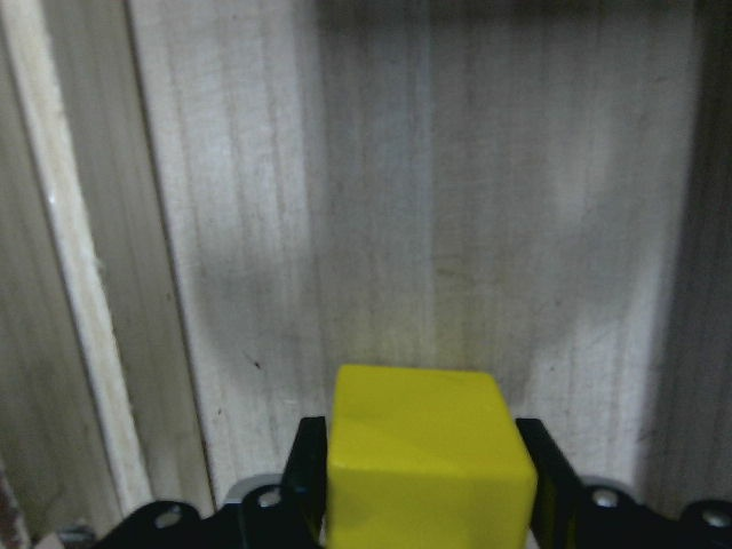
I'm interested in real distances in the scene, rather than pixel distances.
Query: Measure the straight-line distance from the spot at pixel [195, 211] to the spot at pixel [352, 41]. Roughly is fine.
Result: 0.06 m
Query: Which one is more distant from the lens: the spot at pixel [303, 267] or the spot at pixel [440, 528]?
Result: the spot at pixel [303, 267]
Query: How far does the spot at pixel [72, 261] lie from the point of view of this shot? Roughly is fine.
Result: 0.12 m
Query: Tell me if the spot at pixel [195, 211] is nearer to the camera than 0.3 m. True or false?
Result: true
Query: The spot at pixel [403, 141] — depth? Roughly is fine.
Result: 0.15 m
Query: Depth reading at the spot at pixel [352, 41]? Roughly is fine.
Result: 0.14 m
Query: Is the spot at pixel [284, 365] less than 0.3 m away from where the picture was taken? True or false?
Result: true
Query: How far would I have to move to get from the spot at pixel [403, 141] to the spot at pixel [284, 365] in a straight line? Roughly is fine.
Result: 0.08 m
